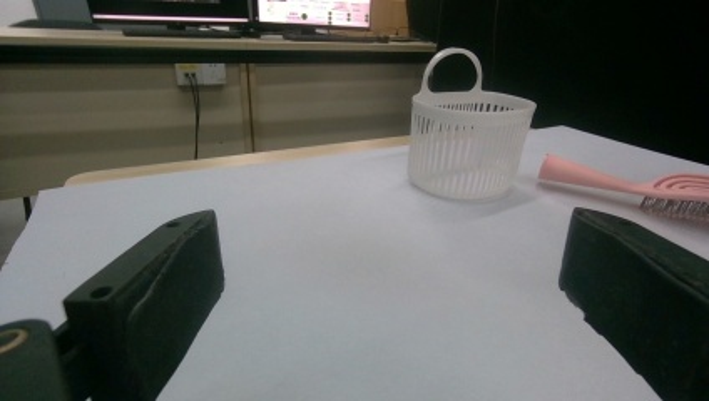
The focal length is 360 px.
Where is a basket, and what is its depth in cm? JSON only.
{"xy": [467, 139], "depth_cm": 34.3}
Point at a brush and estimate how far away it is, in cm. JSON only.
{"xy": [678, 189], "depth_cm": 35.4}
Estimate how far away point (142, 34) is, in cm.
133.7
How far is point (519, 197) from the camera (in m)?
0.393
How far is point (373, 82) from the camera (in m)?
1.645
